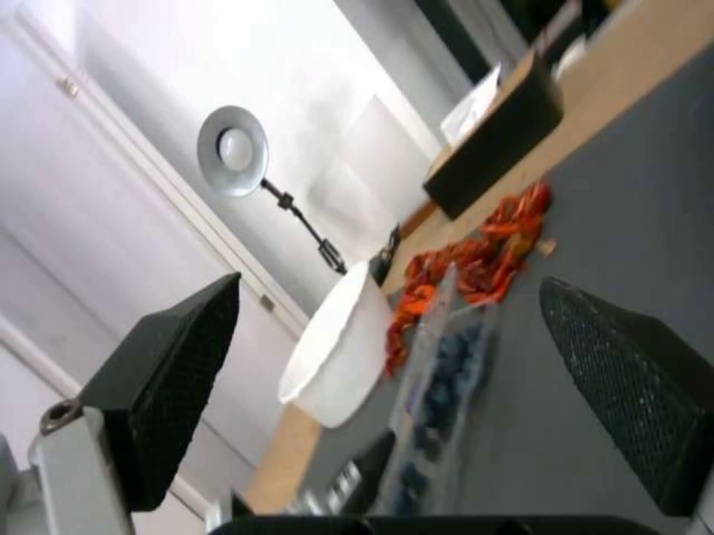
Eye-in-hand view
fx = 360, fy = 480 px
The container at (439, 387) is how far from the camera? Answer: 37.4 centimetres.
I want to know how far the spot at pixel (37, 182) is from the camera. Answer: 103.1 centimetres.
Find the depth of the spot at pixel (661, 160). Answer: 31.9 centimetres.
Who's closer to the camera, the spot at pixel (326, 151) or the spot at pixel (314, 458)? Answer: The spot at pixel (314, 458).
